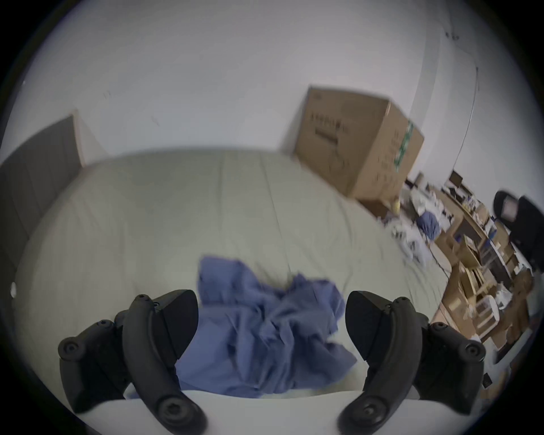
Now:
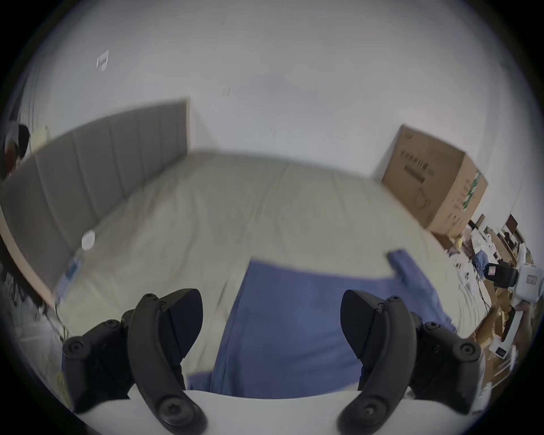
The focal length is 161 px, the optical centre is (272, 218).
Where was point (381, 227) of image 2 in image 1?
[275, 207]
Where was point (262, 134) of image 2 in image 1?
[145, 128]
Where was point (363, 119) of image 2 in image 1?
[259, 87]
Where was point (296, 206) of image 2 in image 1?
[155, 206]
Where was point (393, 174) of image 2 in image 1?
[303, 142]
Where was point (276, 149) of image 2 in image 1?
[163, 140]
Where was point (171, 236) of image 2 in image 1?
out of view
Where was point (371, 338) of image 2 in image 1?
on the gripper
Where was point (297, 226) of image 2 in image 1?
[146, 233]
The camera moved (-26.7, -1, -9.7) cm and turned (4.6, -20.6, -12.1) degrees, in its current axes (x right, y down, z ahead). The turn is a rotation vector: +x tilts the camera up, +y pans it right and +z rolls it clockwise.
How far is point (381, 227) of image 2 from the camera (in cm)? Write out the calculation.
Same point in image 1: (275, 207)
Lens distortion: too large to triangulate
Depth by eye ≈ 57.6 cm
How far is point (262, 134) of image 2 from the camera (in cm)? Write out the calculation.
Same point in image 1: (145, 128)
Lens distortion: too large to triangulate
Depth by eye ≈ 97.2 cm
